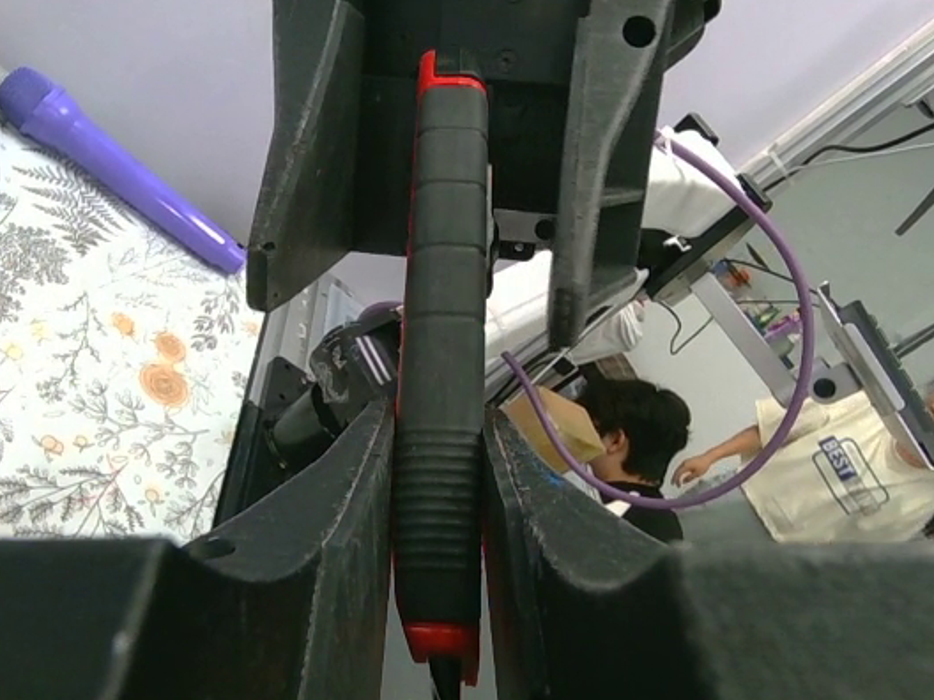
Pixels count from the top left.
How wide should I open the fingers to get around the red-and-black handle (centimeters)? approx. 1.6 cm
